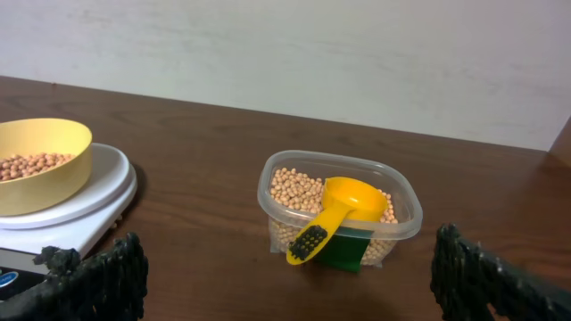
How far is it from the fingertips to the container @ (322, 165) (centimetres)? 25.5 cm
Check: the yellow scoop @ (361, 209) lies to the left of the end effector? no
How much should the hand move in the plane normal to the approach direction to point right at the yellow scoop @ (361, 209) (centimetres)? 7.1 cm to the right; 8.1 cm down
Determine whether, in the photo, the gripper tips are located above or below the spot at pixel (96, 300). above
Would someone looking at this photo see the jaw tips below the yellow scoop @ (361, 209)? yes
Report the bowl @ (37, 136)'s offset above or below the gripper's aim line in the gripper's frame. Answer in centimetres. 3.8 cm down
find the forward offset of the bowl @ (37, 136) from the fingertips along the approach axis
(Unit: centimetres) 22.4 cm
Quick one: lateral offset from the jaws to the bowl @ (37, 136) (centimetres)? 27.3 cm to the left
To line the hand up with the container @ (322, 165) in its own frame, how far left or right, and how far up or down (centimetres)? 4.6 cm to the right; 7.9 cm down
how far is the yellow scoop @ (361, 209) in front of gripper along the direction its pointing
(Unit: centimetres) 15.0 cm
